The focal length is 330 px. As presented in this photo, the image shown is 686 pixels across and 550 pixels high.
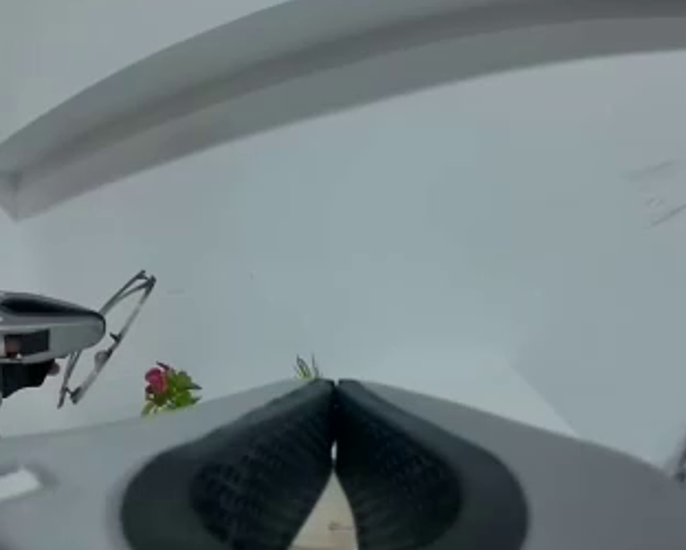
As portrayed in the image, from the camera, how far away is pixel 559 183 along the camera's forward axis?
0.573 metres

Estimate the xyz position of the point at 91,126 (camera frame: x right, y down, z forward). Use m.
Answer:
(-0.636, -0.348, 0.652)

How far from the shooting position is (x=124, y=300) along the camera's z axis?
2.362ft

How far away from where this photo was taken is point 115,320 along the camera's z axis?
0.731 meters

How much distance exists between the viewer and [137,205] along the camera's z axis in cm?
68.7

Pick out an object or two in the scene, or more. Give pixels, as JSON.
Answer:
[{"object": "glasses", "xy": [119, 326]}]

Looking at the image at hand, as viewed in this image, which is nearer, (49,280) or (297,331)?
(297,331)

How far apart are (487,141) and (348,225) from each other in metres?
0.319

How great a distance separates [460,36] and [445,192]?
1.118 ft

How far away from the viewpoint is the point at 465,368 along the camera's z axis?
0.639m

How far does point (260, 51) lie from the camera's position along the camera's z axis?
0.563m

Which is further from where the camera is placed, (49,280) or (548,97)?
(49,280)

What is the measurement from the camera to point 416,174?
605 mm

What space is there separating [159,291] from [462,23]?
0.894m

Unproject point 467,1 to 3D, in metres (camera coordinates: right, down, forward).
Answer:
(0.260, -0.543, 0.508)

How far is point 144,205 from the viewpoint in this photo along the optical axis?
68.5 cm

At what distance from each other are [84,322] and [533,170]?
2.372ft
